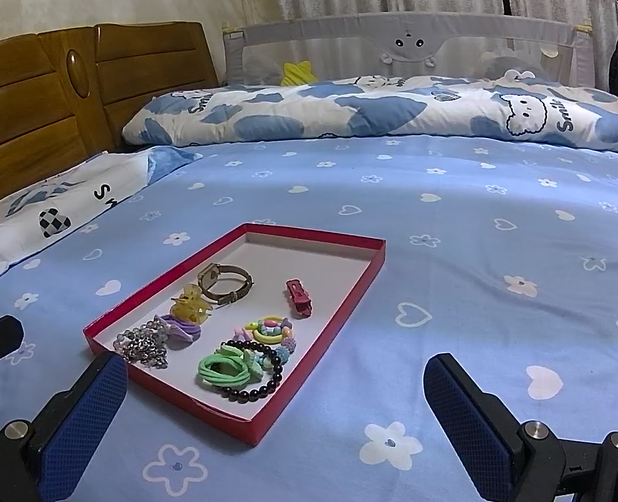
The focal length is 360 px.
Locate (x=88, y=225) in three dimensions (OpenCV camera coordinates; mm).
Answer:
(-460, -55, 646)

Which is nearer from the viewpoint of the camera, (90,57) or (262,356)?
(262,356)

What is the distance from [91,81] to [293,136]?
2.566 feet

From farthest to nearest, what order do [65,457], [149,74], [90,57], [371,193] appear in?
1. [149,74]
2. [90,57]
3. [371,193]
4. [65,457]

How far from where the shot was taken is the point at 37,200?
0.704m

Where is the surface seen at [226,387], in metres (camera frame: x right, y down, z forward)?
(-0.062, 0.106, 0.258)

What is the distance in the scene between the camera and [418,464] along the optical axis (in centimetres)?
19.3

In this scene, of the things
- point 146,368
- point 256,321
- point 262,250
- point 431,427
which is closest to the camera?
point 431,427

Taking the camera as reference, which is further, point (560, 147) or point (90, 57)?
point (90, 57)

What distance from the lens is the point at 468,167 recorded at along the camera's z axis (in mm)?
710

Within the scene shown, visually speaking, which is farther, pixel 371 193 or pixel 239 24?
pixel 239 24

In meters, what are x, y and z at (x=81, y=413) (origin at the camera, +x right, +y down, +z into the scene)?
(-0.056, 0.041, 0.069)

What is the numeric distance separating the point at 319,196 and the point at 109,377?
1.867 ft

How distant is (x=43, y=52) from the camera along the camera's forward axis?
80.1 centimetres

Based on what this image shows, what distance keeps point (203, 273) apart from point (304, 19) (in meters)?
1.600

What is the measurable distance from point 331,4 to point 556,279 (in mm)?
2314

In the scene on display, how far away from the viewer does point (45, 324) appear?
34.4 cm

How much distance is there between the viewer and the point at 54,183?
2.724 feet

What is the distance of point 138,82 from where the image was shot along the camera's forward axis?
4.005ft

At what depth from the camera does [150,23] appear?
1.299m

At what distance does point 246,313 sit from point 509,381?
261 millimetres

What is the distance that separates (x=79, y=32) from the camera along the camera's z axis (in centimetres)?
92.4

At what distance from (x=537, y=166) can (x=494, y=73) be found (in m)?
0.960
